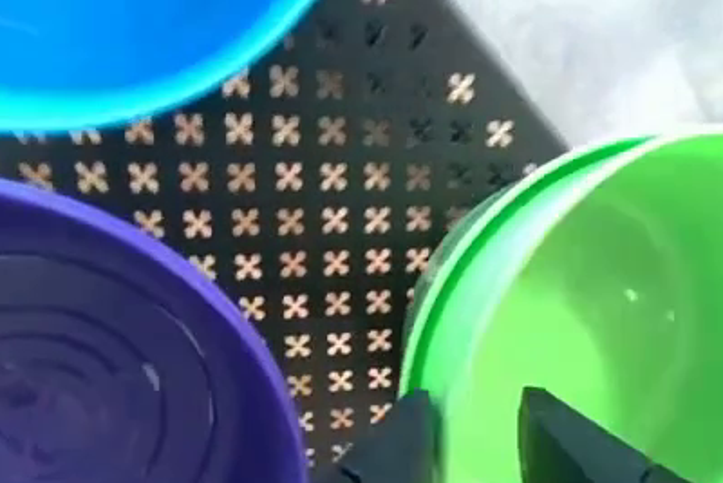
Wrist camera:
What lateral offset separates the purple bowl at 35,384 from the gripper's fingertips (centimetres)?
For the purple bowl at 35,384: 10.8 cm to the left.
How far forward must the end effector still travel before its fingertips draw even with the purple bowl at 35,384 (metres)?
0.033 m in the pointing direction.
